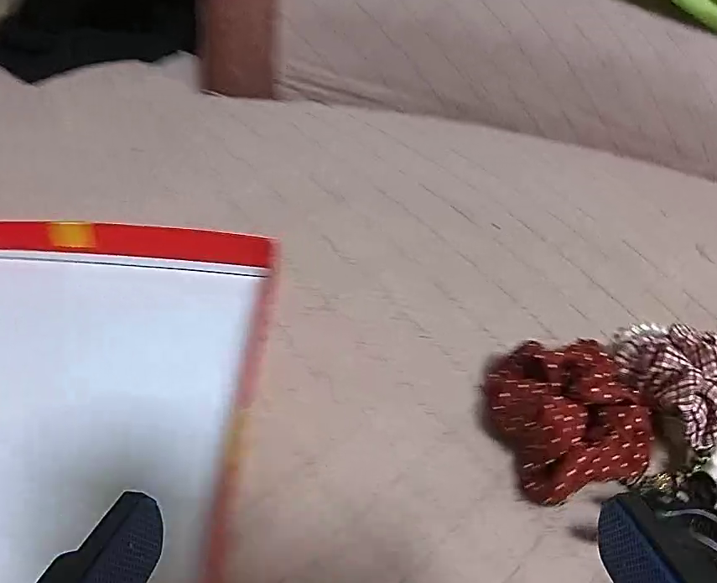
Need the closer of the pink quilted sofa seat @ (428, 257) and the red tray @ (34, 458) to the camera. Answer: The red tray.
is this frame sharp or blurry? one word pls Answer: Blurry
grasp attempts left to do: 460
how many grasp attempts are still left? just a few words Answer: 460 grasp attempts
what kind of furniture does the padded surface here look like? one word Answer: Sofa
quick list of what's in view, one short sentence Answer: There's a white board or tray with a red border, a dark red patterned scrunchie, a checked scrunchie and some dark items on a pinkish padded surface.
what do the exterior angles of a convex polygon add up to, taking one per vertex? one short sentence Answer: They always add up to 360 degrees.
